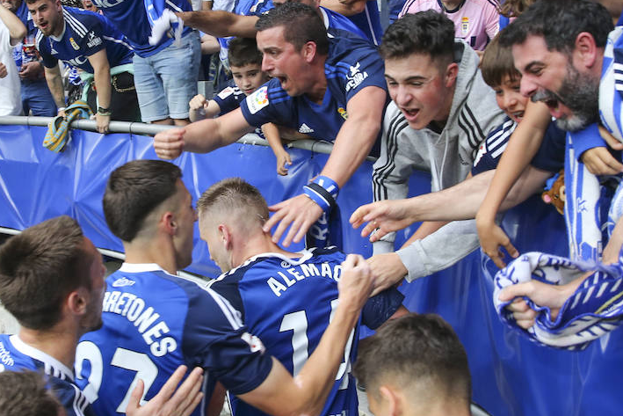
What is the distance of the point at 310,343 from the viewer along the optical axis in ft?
10.7

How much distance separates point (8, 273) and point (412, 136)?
2.03 metres

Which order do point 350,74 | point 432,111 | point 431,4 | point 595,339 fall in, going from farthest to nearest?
1. point 431,4
2. point 350,74
3. point 432,111
4. point 595,339

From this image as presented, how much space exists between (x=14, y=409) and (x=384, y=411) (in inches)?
36.8

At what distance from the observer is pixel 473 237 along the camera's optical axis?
3.71 meters

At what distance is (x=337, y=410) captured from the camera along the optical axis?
3327 millimetres

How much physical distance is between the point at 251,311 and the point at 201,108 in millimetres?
3126

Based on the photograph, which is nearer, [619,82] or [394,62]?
[619,82]

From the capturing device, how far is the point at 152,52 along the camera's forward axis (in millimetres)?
6974

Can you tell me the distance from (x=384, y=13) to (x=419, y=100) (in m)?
6.70

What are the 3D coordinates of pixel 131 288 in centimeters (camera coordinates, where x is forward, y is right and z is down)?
(297, -63, 28)

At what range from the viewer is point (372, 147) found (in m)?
4.29

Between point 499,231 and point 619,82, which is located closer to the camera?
point 619,82

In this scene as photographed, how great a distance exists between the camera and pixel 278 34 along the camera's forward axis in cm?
429

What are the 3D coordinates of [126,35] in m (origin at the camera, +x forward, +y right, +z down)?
(6.92, -1.53, -1.42)

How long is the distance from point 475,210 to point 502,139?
339 millimetres

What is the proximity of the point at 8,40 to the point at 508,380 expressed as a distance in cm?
582

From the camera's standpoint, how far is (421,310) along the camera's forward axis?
436 centimetres

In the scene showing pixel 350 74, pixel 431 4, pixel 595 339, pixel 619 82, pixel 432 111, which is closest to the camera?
pixel 619 82

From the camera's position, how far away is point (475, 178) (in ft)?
11.4

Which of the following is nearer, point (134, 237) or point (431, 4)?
point (134, 237)

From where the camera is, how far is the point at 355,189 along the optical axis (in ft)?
15.2

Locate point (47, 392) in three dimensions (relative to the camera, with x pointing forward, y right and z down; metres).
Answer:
(2.17, -0.68, 0.47)
